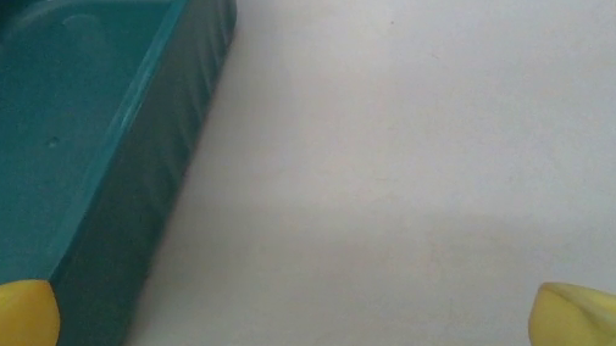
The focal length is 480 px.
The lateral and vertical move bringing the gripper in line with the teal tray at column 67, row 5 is 13 cm left and 1 cm up.
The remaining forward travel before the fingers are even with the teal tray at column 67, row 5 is 22 cm.
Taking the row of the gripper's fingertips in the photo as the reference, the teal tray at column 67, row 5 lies above it.
